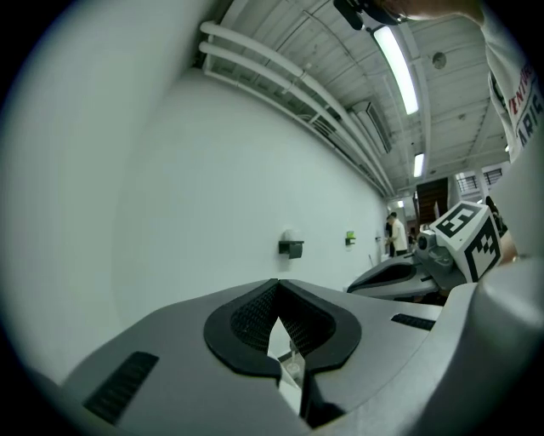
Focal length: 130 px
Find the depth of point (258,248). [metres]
Its depth is about 0.877 m.
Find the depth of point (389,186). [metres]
Its depth is about 3.276 m.
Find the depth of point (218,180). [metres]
Its depth is about 0.768 m.
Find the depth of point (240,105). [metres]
Its depth is about 0.941 m.
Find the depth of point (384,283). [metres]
Its depth is about 0.120 m.
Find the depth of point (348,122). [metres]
Its depth is about 1.309 m.
